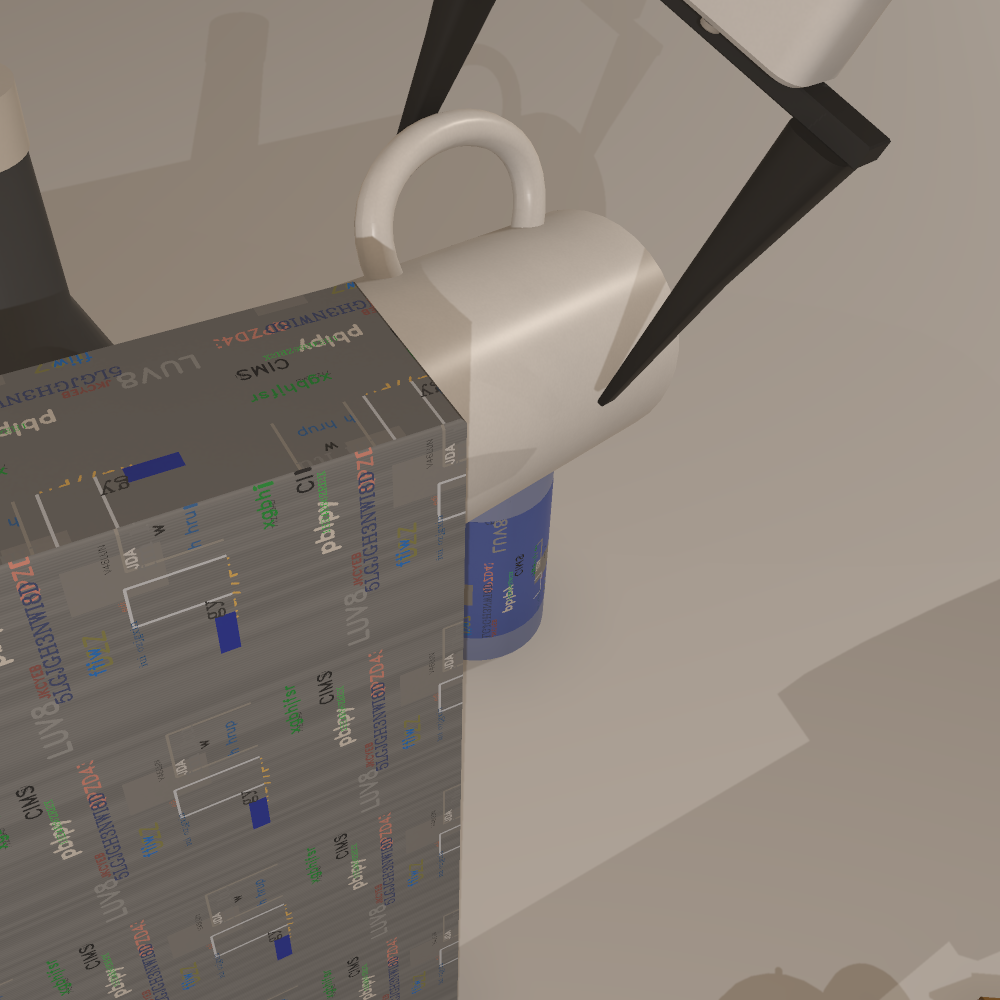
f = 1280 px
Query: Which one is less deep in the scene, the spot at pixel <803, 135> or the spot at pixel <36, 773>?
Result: It's the spot at pixel <36, 773>.
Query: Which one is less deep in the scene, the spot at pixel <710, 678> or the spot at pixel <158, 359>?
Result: It's the spot at pixel <158, 359>.
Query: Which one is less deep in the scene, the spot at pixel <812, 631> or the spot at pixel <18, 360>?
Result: It's the spot at pixel <18, 360>.
